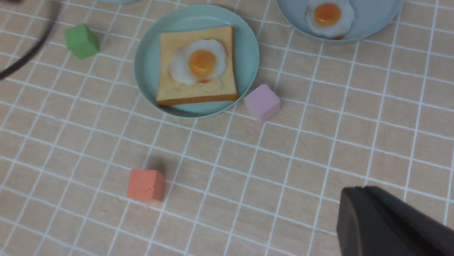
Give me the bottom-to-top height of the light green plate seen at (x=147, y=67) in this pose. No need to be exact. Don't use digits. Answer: fifteen millimetres
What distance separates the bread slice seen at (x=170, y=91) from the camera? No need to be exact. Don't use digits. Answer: four hundred fifty-six millimetres
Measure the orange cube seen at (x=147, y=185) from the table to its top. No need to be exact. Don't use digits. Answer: thirty-five millimetres
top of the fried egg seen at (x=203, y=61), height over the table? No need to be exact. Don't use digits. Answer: twenty-eight millimetres
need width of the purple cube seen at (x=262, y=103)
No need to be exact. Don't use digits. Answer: forty-one millimetres
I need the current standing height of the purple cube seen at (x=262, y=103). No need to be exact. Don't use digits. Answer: thirty-four millimetres
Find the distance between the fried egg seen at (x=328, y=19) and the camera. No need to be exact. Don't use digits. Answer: four hundred seventy-one millimetres
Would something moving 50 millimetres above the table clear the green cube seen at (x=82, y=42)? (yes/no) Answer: yes
